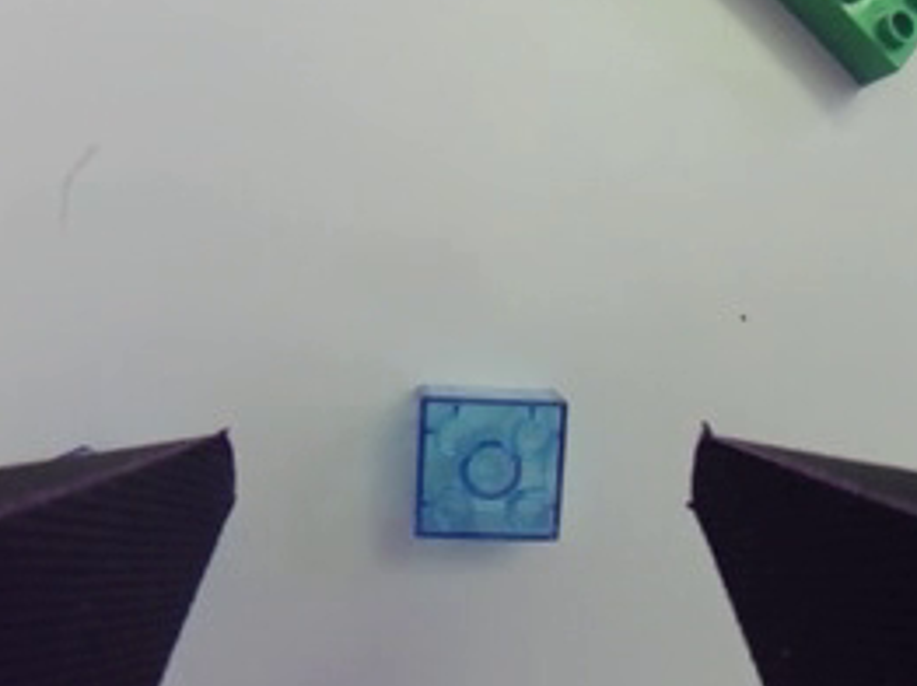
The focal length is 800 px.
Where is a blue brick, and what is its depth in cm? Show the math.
Location: (491, 463)
Edge pixels: (418, 463), (561, 470)
Size in pixels = √((561 - 418)² + (470 - 463)²) = 143 px
Real size ≈ 3.0 cm
Depth = focal length × real size / size in pixels = 800 × 3.0 / 143 = 16.8 cm
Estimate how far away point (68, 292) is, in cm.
17.8
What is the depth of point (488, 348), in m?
0.182
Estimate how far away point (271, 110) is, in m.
0.182
